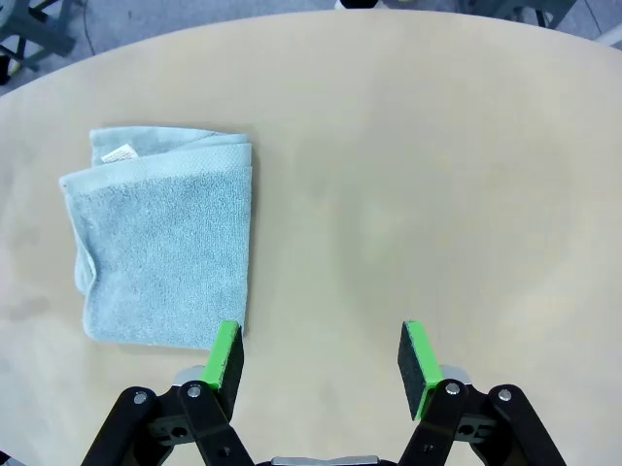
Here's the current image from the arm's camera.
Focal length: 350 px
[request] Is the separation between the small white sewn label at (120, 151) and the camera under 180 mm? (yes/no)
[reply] no
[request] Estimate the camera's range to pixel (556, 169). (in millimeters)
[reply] 261 mm
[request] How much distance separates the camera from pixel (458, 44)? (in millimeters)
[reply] 259 mm
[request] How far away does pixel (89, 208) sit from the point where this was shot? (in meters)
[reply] 0.291 m
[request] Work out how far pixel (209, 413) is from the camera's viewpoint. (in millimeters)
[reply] 88 mm
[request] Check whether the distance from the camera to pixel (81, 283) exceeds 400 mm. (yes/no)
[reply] no
